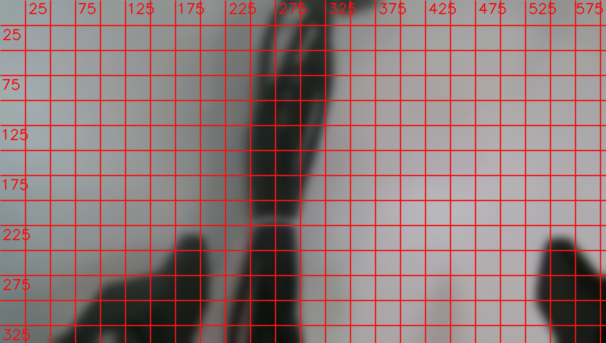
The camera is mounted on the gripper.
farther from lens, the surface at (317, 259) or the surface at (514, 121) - The surface at (514, 121).
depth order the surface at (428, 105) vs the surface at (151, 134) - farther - The surface at (428, 105).
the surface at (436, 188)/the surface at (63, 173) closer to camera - The surface at (63, 173).
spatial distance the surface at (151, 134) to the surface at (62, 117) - 1.0 inches.
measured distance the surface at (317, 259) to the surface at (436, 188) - 2.2 inches.
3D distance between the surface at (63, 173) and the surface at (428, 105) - 5.1 inches.
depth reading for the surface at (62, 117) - 6.7 inches.
